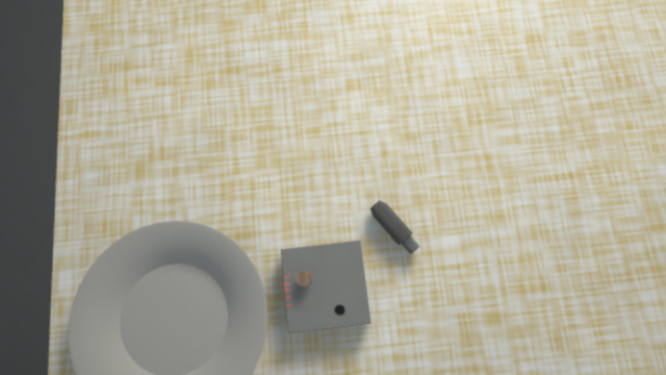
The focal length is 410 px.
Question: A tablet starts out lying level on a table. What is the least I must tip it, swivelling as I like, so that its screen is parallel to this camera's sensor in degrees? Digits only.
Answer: 12

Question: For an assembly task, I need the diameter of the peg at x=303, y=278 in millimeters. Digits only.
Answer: 11

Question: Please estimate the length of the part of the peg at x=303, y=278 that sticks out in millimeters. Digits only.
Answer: 7

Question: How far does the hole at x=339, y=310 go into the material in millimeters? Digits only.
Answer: 13

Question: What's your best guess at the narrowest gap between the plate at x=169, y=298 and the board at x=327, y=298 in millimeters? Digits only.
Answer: 14

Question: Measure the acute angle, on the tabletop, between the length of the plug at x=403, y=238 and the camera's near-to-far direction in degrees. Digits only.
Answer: 38

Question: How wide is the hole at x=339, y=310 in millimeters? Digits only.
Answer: 8

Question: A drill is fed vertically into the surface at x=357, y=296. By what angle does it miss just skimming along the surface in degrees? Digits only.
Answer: 90

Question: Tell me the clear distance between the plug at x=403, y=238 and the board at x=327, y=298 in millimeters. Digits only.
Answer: 21

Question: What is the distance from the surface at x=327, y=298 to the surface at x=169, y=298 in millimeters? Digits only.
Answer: 125

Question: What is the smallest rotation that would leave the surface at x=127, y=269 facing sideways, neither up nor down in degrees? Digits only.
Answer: 68

